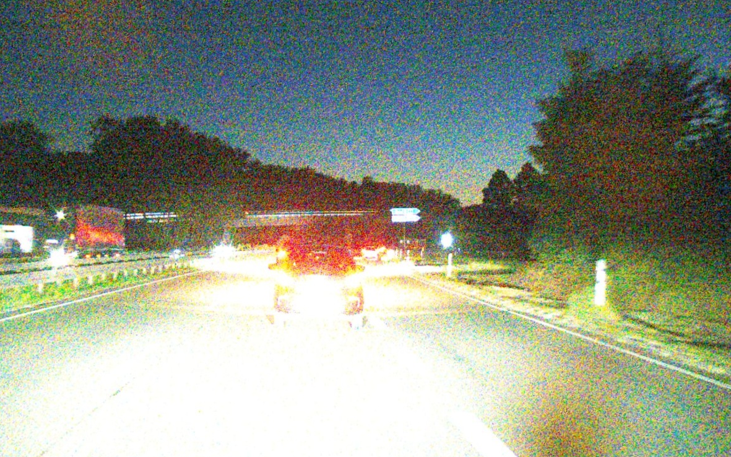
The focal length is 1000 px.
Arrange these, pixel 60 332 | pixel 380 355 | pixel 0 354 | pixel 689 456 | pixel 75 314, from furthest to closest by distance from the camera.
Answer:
pixel 75 314
pixel 60 332
pixel 380 355
pixel 0 354
pixel 689 456

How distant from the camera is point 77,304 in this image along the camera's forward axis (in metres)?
23.3

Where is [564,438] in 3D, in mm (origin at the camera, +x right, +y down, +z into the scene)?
(1593, 1613, 8146)

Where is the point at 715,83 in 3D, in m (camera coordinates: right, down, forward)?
(10.51, -4.16, 30.89)

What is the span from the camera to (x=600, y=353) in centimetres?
1457

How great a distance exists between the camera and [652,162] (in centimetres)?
2832

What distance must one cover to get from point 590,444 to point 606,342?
855cm

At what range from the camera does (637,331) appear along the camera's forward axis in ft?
55.4

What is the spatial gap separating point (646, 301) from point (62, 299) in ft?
46.9

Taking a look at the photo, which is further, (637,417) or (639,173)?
(639,173)

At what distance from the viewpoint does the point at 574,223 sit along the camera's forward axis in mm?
29956

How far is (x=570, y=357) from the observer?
14.0 meters

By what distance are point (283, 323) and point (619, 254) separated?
12.7 m

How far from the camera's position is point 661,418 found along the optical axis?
30.3 feet

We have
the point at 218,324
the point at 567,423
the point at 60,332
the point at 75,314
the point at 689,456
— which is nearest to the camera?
the point at 689,456

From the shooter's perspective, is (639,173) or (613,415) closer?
(613,415)

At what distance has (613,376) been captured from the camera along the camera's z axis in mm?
12102

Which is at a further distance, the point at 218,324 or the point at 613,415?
the point at 218,324

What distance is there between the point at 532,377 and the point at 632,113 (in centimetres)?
1739

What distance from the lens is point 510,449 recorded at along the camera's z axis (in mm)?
7688

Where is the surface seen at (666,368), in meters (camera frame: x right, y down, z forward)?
(3.80, 1.69, 12.90)

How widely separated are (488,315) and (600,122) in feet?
35.0

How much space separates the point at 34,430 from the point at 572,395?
547cm
